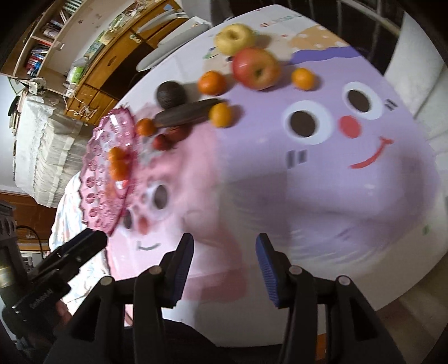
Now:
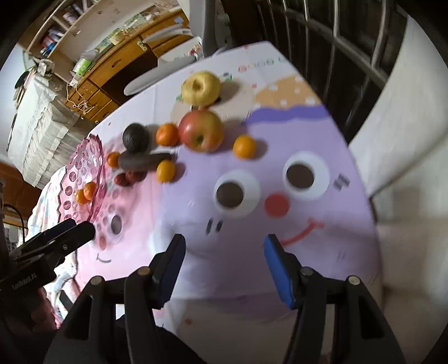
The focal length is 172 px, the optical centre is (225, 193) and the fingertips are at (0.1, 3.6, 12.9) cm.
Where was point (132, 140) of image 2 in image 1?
[170, 94]
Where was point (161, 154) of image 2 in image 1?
[210, 99]
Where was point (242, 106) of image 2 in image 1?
[281, 51]
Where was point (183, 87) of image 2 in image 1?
[218, 38]
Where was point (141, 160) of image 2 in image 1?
[189, 108]
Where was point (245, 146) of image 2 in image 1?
[306, 77]
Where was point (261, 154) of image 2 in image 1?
[319, 85]
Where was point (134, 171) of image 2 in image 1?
[181, 123]
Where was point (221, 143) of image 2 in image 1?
[280, 76]
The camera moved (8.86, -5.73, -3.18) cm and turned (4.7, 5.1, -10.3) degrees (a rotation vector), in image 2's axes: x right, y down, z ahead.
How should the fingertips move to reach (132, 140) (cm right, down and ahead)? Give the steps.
Match in image 1: (170, 94)
Lens distortion: too large to triangulate
Estimated depth ≈ 27.2 cm
Right of the camera ≈ -17.1 cm
Down from the camera ≈ -9.7 cm
From the fingertips = (right, down, depth) − fingertips = (-17.1, -9.7, 27.2) − (0.1, 3.6, 12.9) = (-17.2, -13.3, 14.3) cm
Between the fingers? no
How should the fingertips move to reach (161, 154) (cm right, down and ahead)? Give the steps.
Match in image 1: (210, 99)
Lens distortion: too large to triangulate
Estimated depth ≈ 26.7 cm
Right of the camera ≈ -10.7 cm
Down from the camera ≈ -6.5 cm
From the fingertips = (right, down, depth) − fingertips = (-10.7, -6.5, 26.7) − (0.1, 3.6, 12.9) = (-10.8, -10.1, 13.8) cm
Between the fingers? no
